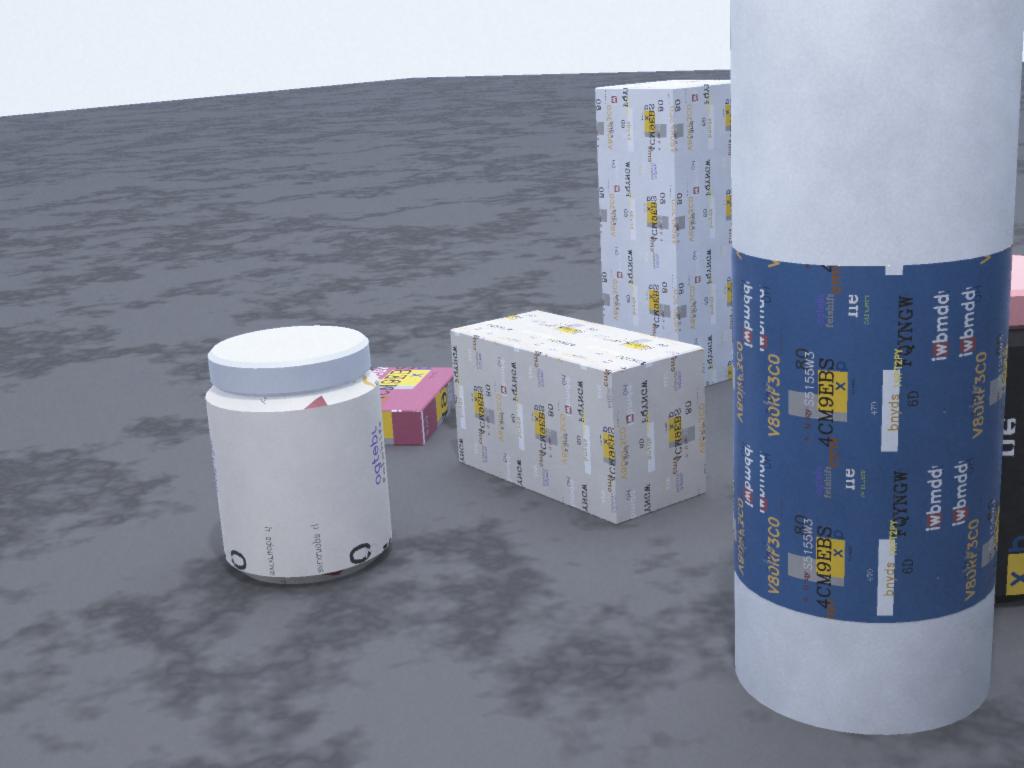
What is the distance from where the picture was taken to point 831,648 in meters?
0.414

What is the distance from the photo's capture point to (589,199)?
5.641 ft

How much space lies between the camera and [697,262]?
79.3 cm

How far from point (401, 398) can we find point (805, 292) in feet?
1.309

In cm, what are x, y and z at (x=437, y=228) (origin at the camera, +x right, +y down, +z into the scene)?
(-9.0, -18.7, 154.1)

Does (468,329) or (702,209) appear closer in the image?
(468,329)

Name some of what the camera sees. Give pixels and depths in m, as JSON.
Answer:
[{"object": "box", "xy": [668, 213], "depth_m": 0.778}]

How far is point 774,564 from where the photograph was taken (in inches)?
16.55

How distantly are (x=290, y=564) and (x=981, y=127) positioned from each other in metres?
0.329

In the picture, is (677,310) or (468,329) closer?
(468,329)

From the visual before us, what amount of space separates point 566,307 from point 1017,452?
0.615 metres

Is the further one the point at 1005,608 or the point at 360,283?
the point at 360,283

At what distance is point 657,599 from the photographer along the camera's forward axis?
524 mm

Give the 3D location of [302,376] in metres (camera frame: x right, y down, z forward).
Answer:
(-0.087, -0.003, 0.531)

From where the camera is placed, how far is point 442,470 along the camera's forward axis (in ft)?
2.269

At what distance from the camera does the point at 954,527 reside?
0.402 metres

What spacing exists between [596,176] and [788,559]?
160.2cm

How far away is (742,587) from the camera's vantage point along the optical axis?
0.442 meters
